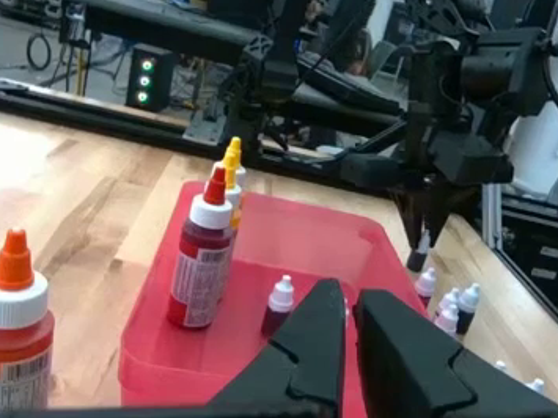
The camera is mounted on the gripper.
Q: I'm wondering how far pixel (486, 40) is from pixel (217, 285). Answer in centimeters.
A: The straight-line distance between pixel (217, 285) and pixel (486, 40) is 32 centimeters.
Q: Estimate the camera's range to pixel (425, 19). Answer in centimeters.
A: Seen from the camera, pixel (425, 19) lies at a depth of 48 centimeters.
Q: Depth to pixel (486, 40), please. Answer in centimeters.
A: Pixel (486, 40) sits 45 centimeters from the camera.
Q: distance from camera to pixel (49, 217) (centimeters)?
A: The distance from the camera to pixel (49, 217) is 49 centimeters.
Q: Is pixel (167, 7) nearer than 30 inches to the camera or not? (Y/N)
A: N
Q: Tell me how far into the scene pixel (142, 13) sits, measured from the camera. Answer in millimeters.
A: From where the picture was taken, pixel (142, 13) is about 1075 millimeters away.
